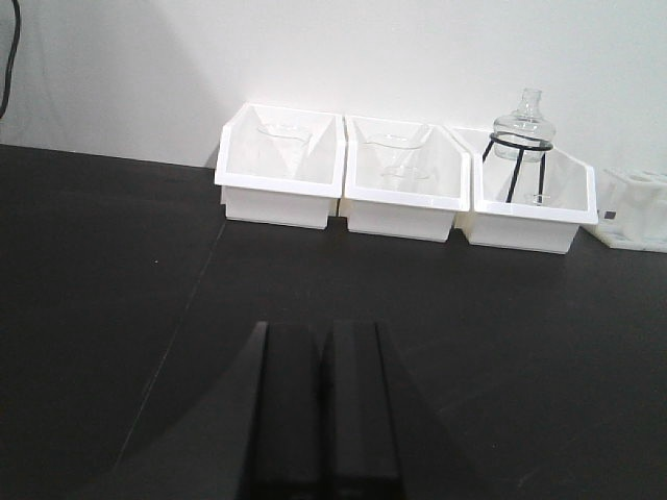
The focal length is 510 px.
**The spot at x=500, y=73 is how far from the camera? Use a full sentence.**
The camera depth at the spot at x=500, y=73 is 79.2 centimetres.

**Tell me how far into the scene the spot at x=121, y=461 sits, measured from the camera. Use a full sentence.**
The camera is separated from the spot at x=121, y=461 by 30.6 centimetres.

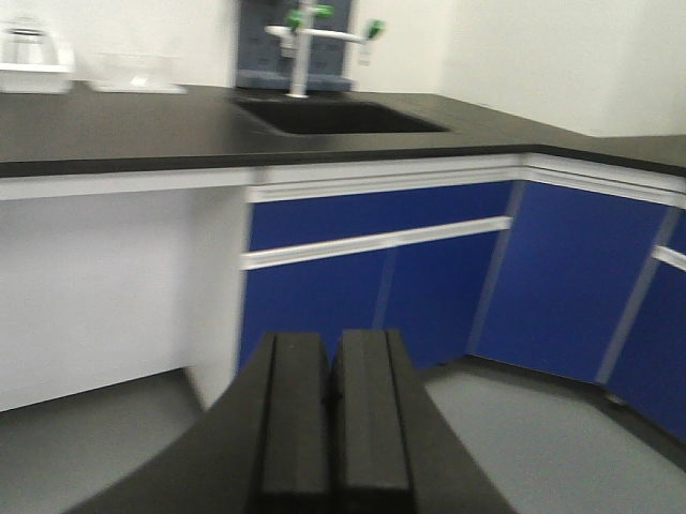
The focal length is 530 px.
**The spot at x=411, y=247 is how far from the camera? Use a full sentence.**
The camera depth at the spot at x=411, y=247 is 130.8 centimetres.

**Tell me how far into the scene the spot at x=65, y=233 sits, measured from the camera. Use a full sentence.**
The camera is separated from the spot at x=65, y=233 by 122.4 centimetres.

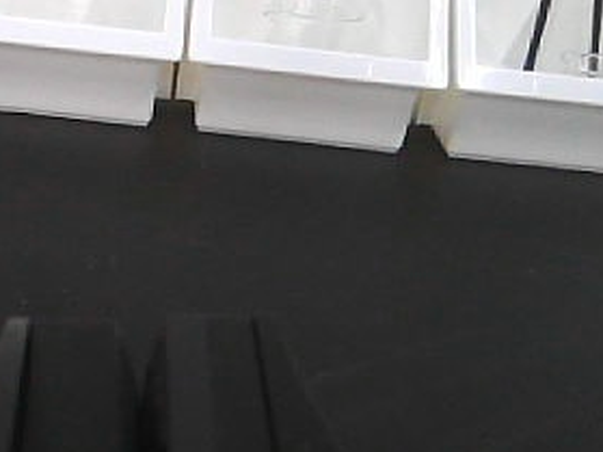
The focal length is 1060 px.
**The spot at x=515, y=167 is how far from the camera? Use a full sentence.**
The camera depth at the spot at x=515, y=167 is 69.8 centimetres.

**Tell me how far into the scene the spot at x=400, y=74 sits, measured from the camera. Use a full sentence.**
The camera is separated from the spot at x=400, y=74 by 64.2 centimetres.

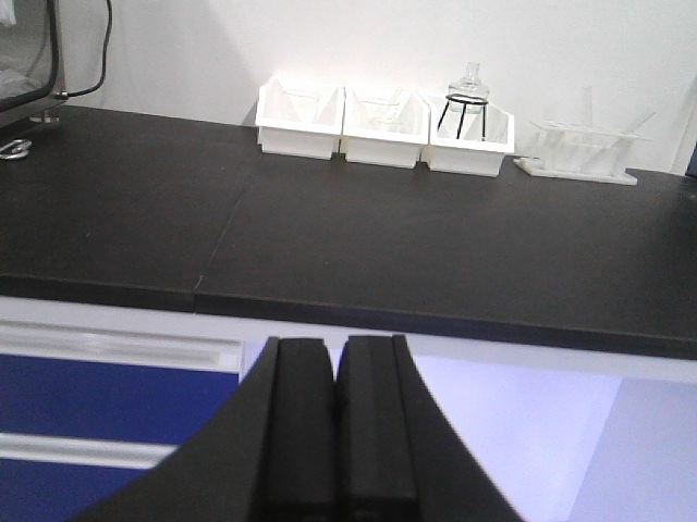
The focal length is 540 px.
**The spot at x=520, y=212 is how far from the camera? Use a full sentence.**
The camera depth at the spot at x=520, y=212 is 83.7 centimetres.

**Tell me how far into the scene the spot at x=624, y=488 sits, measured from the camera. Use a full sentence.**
The camera is separated from the spot at x=624, y=488 by 98.3 centimetres.

